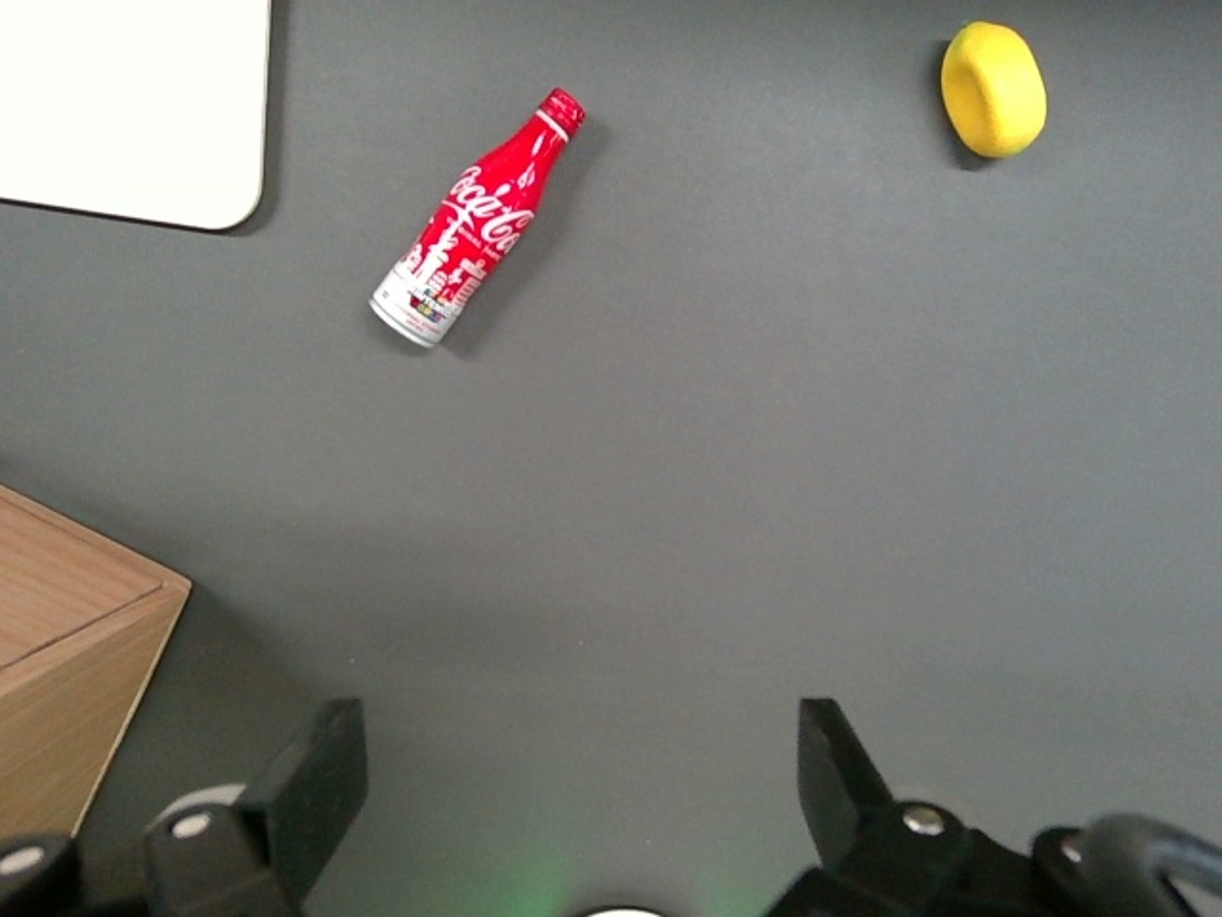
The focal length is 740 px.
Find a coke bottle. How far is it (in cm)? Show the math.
Position in the image: (485, 211)
Opposite edges: (397, 331), (572, 95)
Apparent size = √((572 − 397)² + (331 − 95)²) = 294 px
Real size ≈ 19.4 cm
Depth = focal length × real size / apparent size = 740 × 19.4 / 294 = 48.8 cm
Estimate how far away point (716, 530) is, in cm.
56.0
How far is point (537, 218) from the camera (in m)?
0.52
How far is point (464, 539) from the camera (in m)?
0.56
